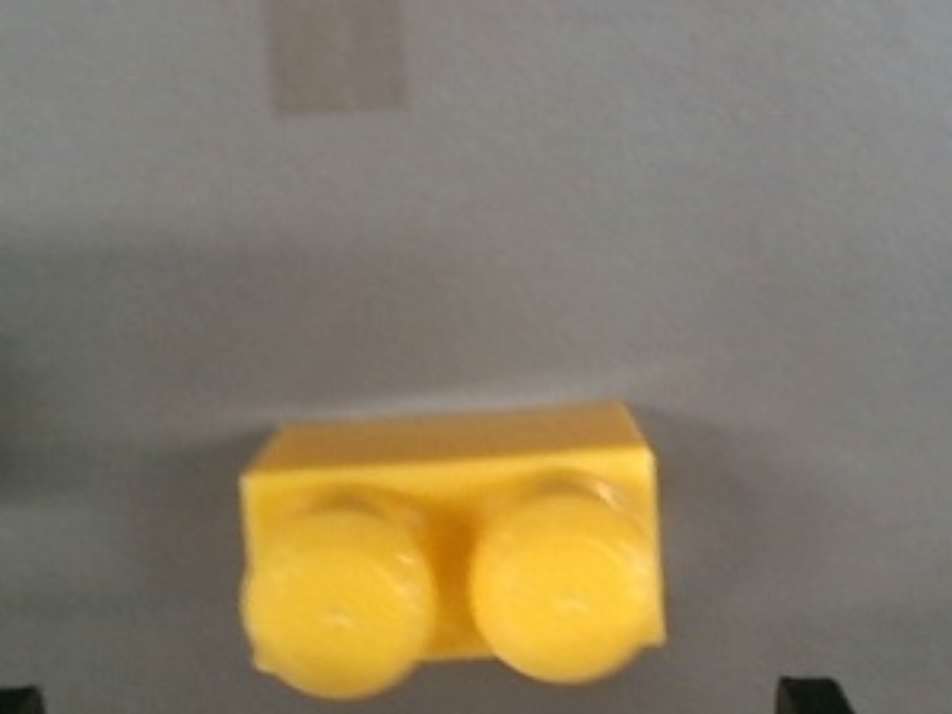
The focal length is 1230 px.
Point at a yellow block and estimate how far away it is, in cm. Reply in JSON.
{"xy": [439, 537], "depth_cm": 18.3}
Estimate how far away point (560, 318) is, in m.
0.219
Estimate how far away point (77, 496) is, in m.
0.218
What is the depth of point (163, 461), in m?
0.218
